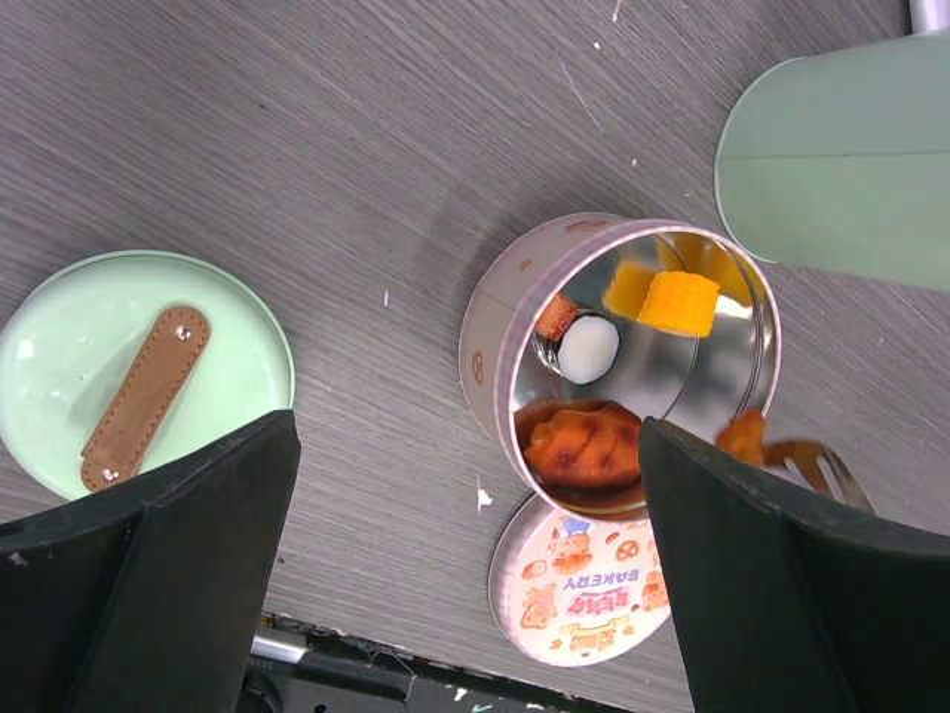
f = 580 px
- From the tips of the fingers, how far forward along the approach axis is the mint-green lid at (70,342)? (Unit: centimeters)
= 5.4
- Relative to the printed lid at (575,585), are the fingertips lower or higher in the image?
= higher
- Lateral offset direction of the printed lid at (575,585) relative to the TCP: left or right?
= right
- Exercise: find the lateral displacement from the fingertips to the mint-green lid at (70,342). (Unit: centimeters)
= left: 14.4
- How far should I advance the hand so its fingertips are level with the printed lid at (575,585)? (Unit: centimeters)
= 2.9
